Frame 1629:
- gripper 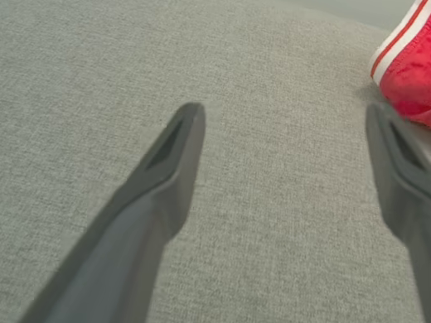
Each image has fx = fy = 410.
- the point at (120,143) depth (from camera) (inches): 9.2
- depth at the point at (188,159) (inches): 3.6
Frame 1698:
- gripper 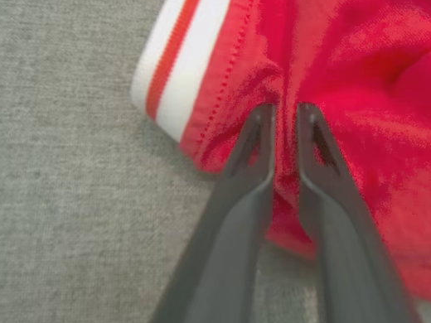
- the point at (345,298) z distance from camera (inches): 2.5
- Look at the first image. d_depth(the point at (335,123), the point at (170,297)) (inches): 3.2
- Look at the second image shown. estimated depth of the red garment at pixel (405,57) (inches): 3.8
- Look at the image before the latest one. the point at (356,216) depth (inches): 8.7
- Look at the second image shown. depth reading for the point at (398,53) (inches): 3.8
